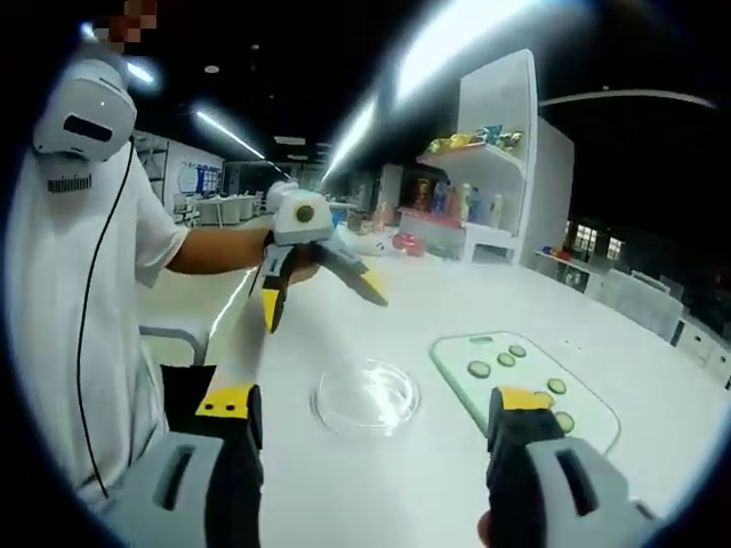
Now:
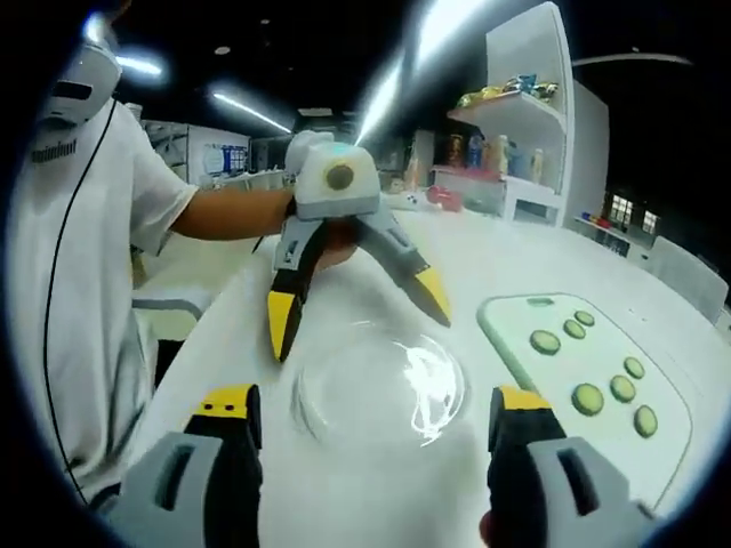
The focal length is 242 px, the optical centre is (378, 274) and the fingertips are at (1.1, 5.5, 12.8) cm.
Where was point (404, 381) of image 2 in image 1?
[369, 396]
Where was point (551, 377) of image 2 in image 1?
[481, 394]
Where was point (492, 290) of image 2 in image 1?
[444, 330]
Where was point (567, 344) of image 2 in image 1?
[497, 370]
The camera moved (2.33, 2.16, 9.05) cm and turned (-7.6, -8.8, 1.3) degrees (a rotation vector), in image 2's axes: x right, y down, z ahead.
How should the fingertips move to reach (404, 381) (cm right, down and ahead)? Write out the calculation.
Same point in image 1: (369, 396)
Lens distortion: too large to triangulate
Depth by eye ≈ 15.2 cm
Right of the camera ≈ 1.8 cm
Down from the camera ≈ 7.2 cm
Offset = (right, down, depth) - fingertips = (1.8, 7.2, 15.2) - (1.1, 5.5, 12.8) = (0.7, 1.7, 2.4) cm
If I closed now, would that point be between the fingertips? no
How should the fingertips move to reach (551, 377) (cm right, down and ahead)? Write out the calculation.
Same point in image 1: (481, 394)
Lens distortion: too large to triangulate
Depth by eye ≈ 13.9 cm
Right of the camera ≈ 13.4 cm
Down from the camera ≈ 8.0 cm
Offset = (right, down, depth) - fingertips = (13.4, 8.0, 13.9) - (1.1, 5.5, 12.8) = (12.3, 2.5, 1.1) cm
If I closed now, would that point be between the fingertips? no
